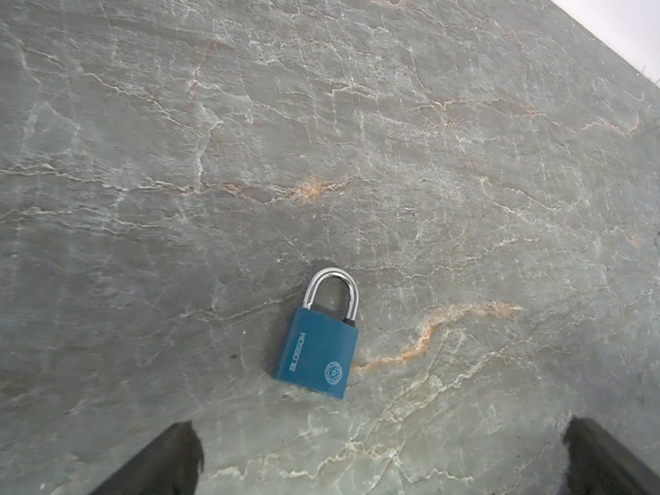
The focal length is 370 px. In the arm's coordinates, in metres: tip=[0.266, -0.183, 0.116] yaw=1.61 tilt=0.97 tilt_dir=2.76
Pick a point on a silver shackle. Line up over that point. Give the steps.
Silver shackle: at (333, 272)
Going straight down, the gripper lands at: (257, 426)
Offset right in the image ≈ 0.032 m
Offset up in the image ≈ 0.073 m
Image right, in the arm's axes = (cos(yaw), sin(yaw)) = (cos(1.61), sin(1.61)) = (-0.039, 0.999)
Image up, in the arm's axes = (-sin(yaw), cos(yaw)) = (-0.999, -0.039)
Move = offset right · image right + offset up · image up = 0.032 · (-0.039, 0.999) + 0.073 · (-0.999, -0.039) = (-0.074, 0.029) m
Goal = tip + move = (0.266, -0.183) + (-0.074, 0.029) = (0.192, -0.154) m
Distance to move = √((-0.074)² + 0.029²) = 0.079 m
Lined up before moving (within 0.02 m)? 0.079 ≥ 0.02, so no
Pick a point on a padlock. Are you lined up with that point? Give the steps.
Padlock: at (322, 339)
Going straight down, the gripper lands at: (257, 426)
Offset right in the image ≈ 0.025 m
Offset up in the image ≈ 0.038 m
Image right, in the arm's axes = (cos(yaw), sin(yaw)) = (cos(1.61), sin(1.61)) = (-0.039, 0.999)
Image up, in the arm's axes = (-sin(yaw), cos(yaw)) = (-0.999, -0.039)
Move = offset right · image right + offset up · image up = 0.025 · (-0.039, 0.999) + 0.038 · (-0.999, -0.039) = (-0.039, 0.023) m
Goal = tip + move = (0.266, -0.183) + (-0.039, 0.023) = (0.227, -0.160) m
Distance to move = √((-0.039)² + 0.023²) = 0.045 m
Lined up (within 0.02 m)? 0.045 ≥ 0.02, so no
